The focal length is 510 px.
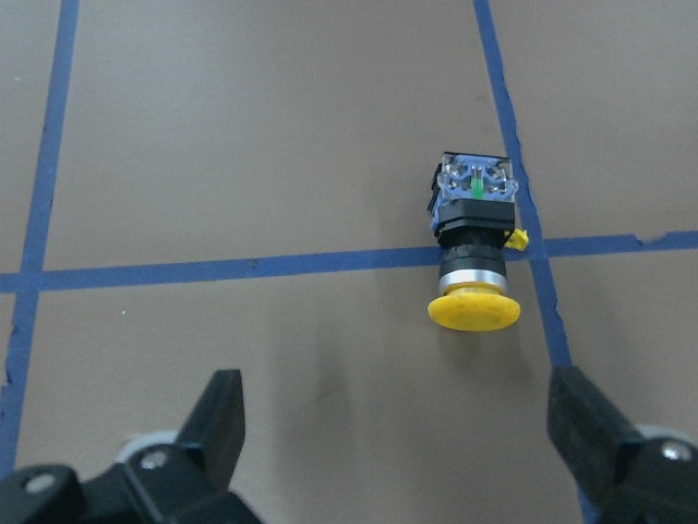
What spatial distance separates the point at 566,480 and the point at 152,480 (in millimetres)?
184

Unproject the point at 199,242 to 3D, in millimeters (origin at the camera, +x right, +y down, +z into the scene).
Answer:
(-76, -8, 243)

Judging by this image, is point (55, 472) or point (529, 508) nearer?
point (55, 472)

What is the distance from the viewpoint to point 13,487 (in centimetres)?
9.2

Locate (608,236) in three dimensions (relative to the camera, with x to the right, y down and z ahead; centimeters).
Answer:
(12.8, -1.2, 26.0)

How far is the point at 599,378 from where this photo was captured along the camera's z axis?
233mm

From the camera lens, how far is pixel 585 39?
30.7 cm

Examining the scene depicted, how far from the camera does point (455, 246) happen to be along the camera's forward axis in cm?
23.0

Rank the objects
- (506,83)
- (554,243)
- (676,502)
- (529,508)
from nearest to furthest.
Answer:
(676,502), (529,508), (554,243), (506,83)

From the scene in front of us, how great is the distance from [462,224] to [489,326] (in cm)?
4.7

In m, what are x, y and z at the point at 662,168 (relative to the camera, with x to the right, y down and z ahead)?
(0.166, -0.050, 0.278)

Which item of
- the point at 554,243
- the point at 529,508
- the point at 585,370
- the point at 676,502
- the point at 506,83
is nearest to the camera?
the point at 676,502

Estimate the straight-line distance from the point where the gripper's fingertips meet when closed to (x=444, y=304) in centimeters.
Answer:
6.1

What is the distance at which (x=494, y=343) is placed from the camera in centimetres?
23.6

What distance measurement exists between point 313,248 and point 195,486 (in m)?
0.162

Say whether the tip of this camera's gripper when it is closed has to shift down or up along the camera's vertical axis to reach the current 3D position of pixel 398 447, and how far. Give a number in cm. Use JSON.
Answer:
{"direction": "down", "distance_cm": 4.1}

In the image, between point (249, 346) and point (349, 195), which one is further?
point (349, 195)

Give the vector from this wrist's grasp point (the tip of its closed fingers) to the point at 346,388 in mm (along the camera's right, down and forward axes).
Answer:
(-17, 17, 64)

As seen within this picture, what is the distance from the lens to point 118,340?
224mm

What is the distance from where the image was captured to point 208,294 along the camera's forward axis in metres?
0.234

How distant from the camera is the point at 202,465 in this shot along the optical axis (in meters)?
0.110

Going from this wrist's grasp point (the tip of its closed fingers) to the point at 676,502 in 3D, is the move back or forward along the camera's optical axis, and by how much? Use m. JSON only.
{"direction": "back", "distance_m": 0.075}

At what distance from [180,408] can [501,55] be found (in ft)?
0.839

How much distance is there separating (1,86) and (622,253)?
33.3 centimetres

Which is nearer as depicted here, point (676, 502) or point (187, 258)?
point (676, 502)

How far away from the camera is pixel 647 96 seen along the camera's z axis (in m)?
0.295

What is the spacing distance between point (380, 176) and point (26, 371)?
184 millimetres
